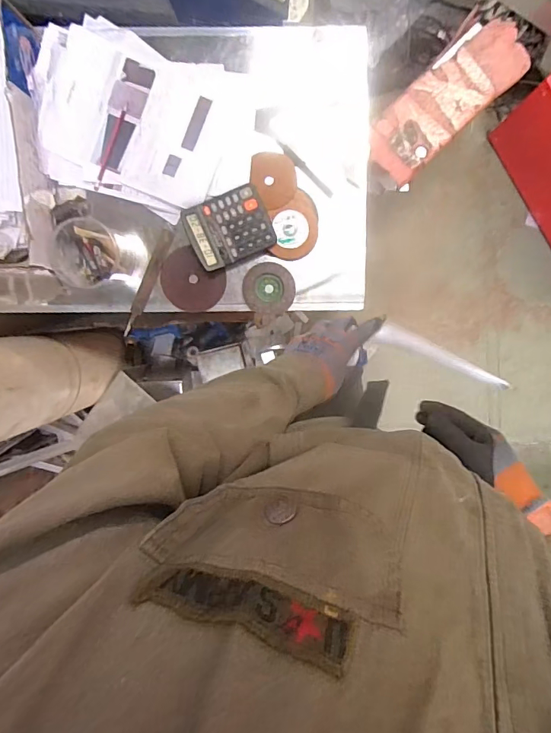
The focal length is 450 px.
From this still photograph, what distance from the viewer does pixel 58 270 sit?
78.9 centimetres

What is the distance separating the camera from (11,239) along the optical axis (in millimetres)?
794

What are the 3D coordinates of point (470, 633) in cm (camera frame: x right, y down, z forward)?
(9.8, 13.3, 21.6)

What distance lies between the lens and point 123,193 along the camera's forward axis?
0.81m

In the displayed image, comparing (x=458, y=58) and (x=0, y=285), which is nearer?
(x=0, y=285)

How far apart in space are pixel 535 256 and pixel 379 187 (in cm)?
54.5

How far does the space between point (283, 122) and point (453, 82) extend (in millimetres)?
535

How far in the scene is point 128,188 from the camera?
811mm

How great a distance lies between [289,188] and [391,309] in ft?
2.43

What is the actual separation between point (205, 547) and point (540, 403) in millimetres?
1487

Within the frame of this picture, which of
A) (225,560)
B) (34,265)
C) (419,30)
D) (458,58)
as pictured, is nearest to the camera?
(225,560)

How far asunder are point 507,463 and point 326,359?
0.819 feet

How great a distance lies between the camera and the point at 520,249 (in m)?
1.35

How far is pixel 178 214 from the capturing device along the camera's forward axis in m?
0.82

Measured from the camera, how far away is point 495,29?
38.24 inches

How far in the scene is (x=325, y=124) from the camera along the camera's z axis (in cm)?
77.3

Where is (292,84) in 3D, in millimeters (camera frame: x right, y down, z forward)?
(33, -496, 776)

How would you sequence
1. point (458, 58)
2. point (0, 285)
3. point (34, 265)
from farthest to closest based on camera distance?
point (458, 58) → point (0, 285) → point (34, 265)

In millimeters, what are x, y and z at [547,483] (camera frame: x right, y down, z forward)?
(910, 389, 1419)

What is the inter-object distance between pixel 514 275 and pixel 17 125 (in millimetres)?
1365

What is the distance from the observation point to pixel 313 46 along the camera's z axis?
2.535ft

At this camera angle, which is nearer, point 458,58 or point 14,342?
point 14,342

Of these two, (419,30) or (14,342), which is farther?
(419,30)
